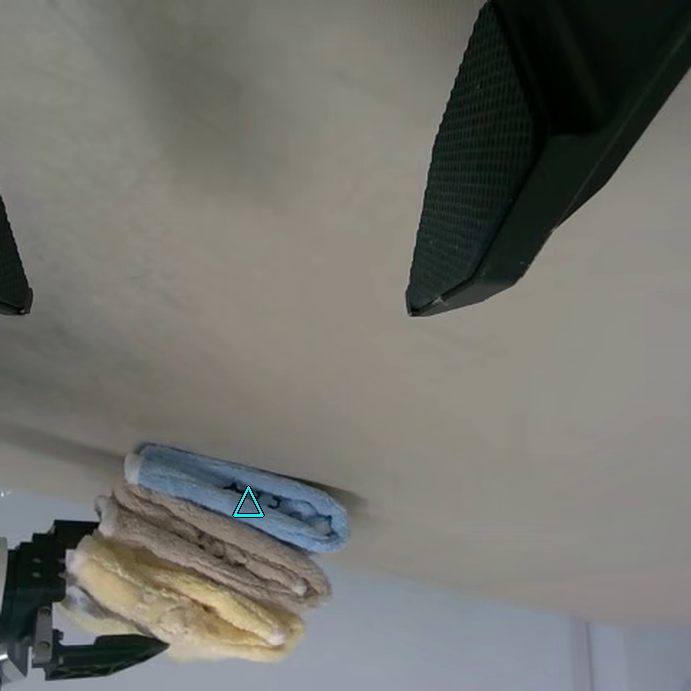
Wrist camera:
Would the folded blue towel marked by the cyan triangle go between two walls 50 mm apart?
yes
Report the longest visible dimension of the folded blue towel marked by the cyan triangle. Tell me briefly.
Estimated 144 mm.
